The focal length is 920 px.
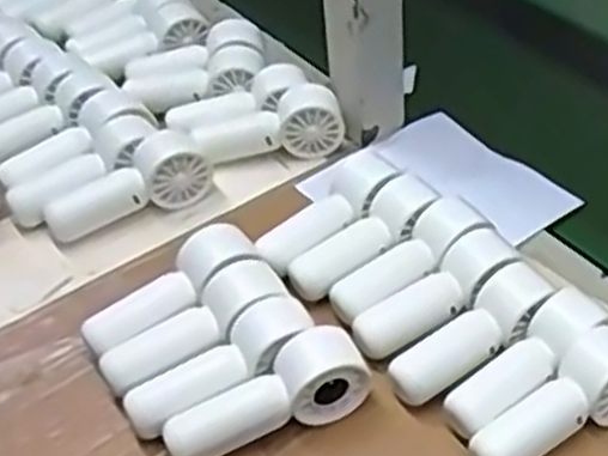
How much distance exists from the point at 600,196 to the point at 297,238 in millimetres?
615

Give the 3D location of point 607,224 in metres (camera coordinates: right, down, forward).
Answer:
(0.370, -0.005, 1.089)

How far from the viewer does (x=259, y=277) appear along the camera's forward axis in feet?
1.82

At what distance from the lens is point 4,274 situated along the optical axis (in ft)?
2.11

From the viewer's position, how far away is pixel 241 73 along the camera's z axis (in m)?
0.72

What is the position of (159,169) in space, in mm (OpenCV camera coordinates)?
(-94, -39, 649)

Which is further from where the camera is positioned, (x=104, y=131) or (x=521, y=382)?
(x=104, y=131)

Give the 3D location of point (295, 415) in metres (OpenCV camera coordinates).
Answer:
(-0.004, 0.103, 0.511)

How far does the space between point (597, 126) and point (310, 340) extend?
67.6 cm

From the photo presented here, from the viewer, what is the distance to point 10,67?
76.3cm

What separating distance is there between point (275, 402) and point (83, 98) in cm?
31.2

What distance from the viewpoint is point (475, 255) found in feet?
1.80

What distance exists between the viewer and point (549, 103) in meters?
1.09

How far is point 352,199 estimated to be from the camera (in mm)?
605

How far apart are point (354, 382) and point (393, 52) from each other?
0.901ft

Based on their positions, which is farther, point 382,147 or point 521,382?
point 382,147

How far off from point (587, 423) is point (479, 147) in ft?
0.85

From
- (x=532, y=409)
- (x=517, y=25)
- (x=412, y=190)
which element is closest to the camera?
(x=532, y=409)

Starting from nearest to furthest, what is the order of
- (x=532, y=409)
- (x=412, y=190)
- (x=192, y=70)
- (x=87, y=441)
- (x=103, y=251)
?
(x=532, y=409) → (x=87, y=441) → (x=412, y=190) → (x=103, y=251) → (x=192, y=70)

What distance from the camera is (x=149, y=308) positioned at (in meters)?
0.56

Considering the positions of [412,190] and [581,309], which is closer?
[581,309]

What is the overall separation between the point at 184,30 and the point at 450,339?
381mm

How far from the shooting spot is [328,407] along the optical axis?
0.52 metres
